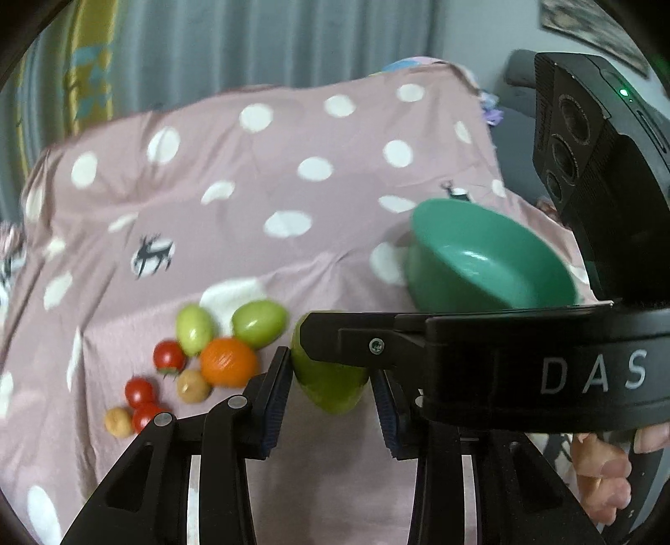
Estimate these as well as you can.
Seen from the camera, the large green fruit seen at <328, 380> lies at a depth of 10.0 cm.
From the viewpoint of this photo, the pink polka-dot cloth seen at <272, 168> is 45.4 cm away.
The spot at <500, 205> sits 51.4 cm from the camera.
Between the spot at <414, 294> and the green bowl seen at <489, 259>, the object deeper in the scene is the green bowl seen at <489, 259>.
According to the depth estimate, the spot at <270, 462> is 13.8 cm from the camera.
